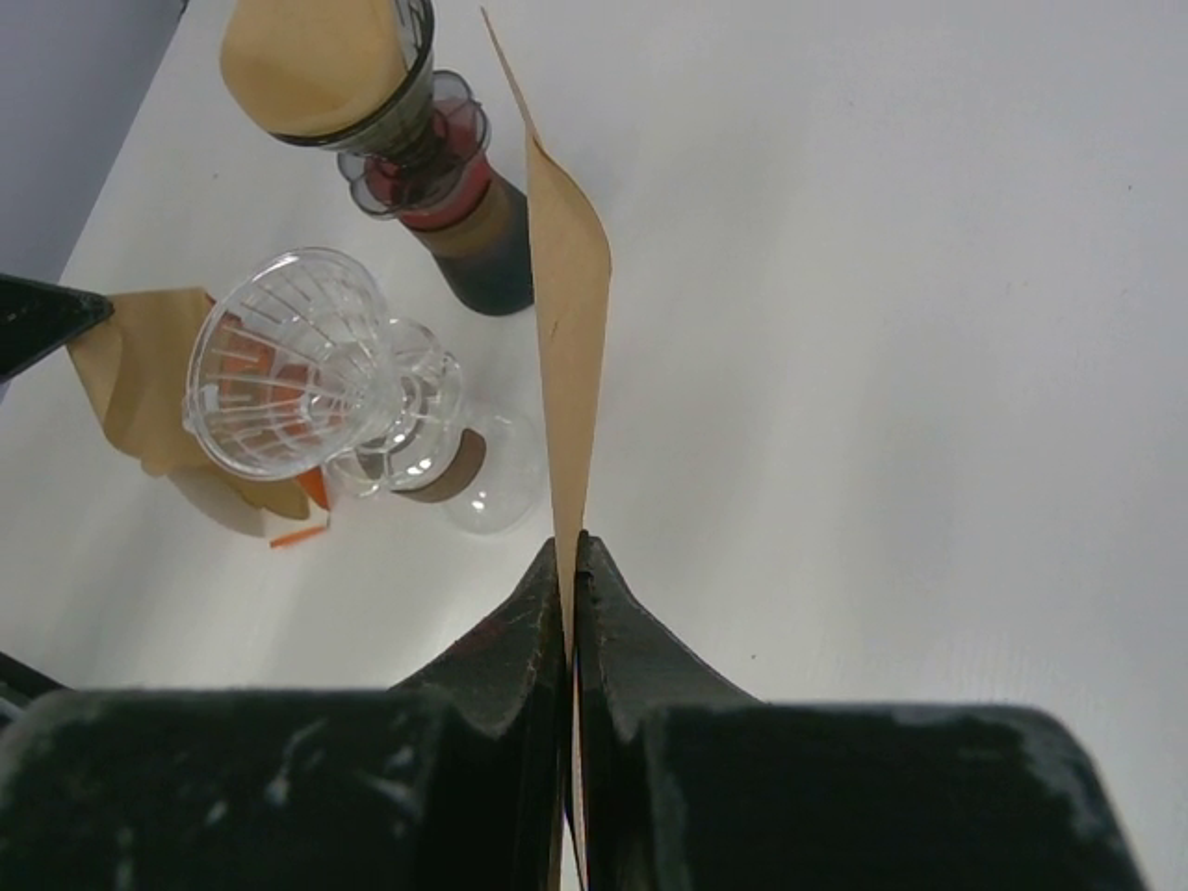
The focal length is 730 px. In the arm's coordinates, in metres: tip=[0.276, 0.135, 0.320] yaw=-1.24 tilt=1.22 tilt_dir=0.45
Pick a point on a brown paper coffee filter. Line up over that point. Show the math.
Brown paper coffee filter: at (310, 65)
Going straight down, the gripper lands at: (738, 646)
Gap right in the picture ≈ -0.153 m
Gap up in the picture ≈ 0.246 m
Picture right, in the arm's axes = (cos(yaw), sin(yaw)) = (cos(-1.24), sin(-1.24)) = (0.325, -0.946)
Picture up, in the arm's axes = (-sin(yaw), cos(yaw)) = (0.946, 0.325)
Move = gap right × picture right + gap up × picture up = -0.153 × (0.325, -0.946) + 0.246 × (0.946, 0.325) = (0.183, 0.225) m
New position = tip + move = (0.276, 0.135) + (0.183, 0.225) = (0.459, 0.360) m
Distance to move = √(0.183² + 0.225²) = 0.290 m
Lined up already (within 0.02 m)? 0.290 ≥ 0.02, so no
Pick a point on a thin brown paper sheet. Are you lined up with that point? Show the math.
Thin brown paper sheet: at (130, 361)
Going straight down, the gripper lands at: (738, 646)
Gap right in the picture ≈ -0.335 m
Gap up in the picture ≈ 0.163 m
Picture right, in the arm's axes = (cos(yaw), sin(yaw)) = (cos(-1.24), sin(-1.24)) = (0.325, -0.946)
Picture up, in the arm's axes = (-sin(yaw), cos(yaw)) = (0.946, 0.325)
Move = gap right × picture right + gap up × picture up = -0.335 × (0.325, -0.946) + 0.163 × (0.946, 0.325) = (0.045, 0.370) m
New position = tip + move = (0.276, 0.135) + (0.045, 0.370) = (0.321, 0.505) m
Distance to move = √(0.045² + 0.370²) = 0.373 m
Lined up (within 0.02 m)? 0.373 ≥ 0.02, so no
